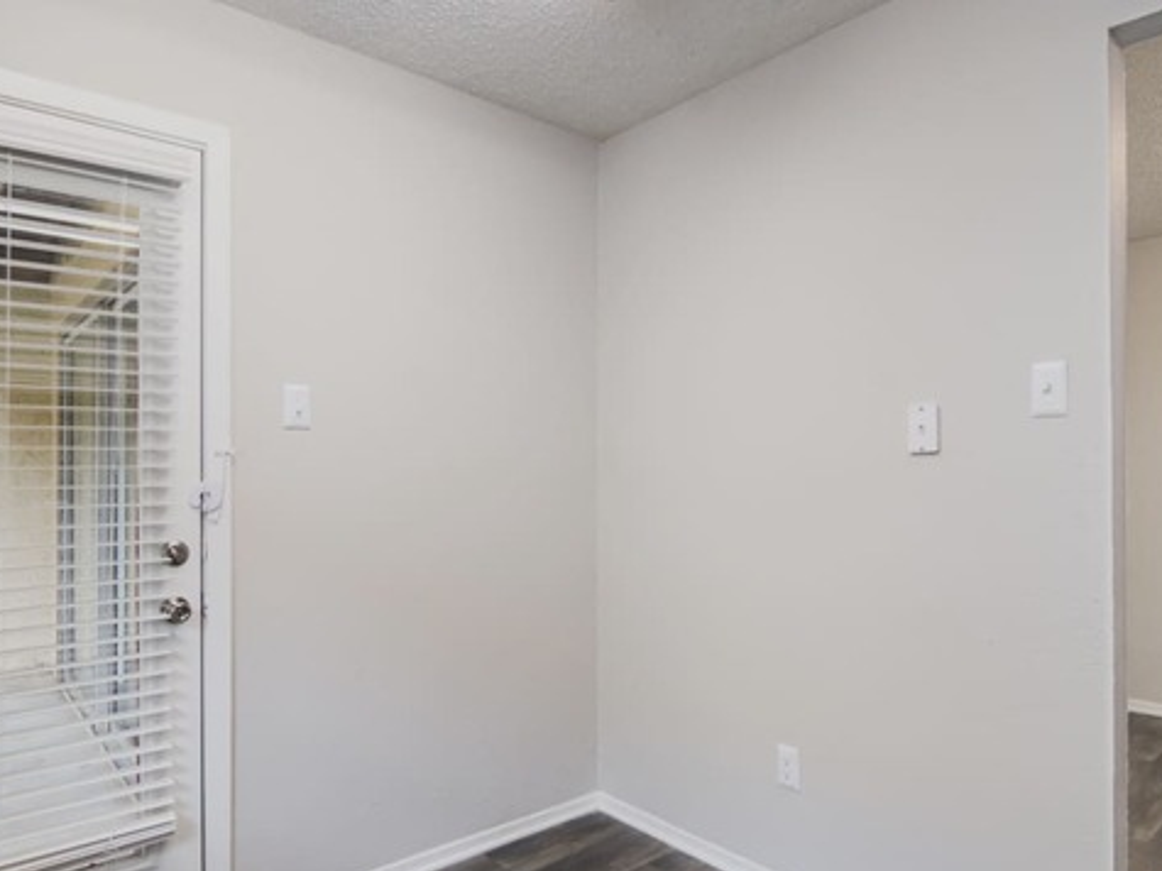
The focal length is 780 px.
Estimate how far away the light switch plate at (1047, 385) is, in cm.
168.3
